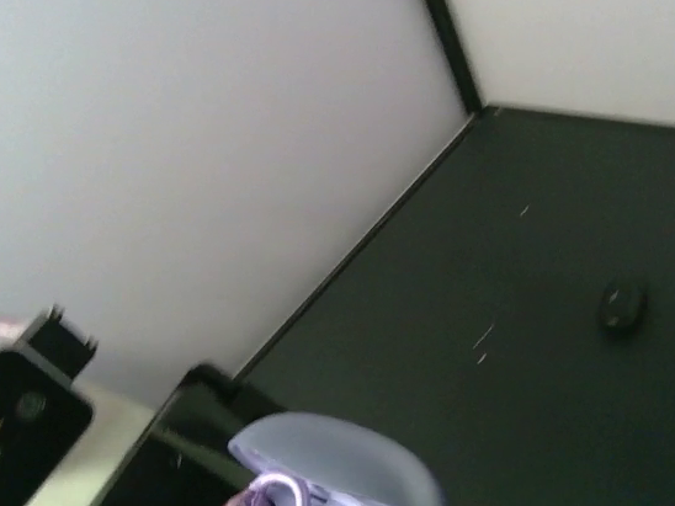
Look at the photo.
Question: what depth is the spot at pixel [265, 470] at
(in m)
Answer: About 0.141 meters.

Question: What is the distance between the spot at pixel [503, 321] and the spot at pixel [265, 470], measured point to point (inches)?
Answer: About 20.1 inches.

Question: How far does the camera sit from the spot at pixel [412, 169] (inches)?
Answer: About 35.8 inches.

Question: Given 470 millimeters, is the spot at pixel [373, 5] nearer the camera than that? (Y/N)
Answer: N.

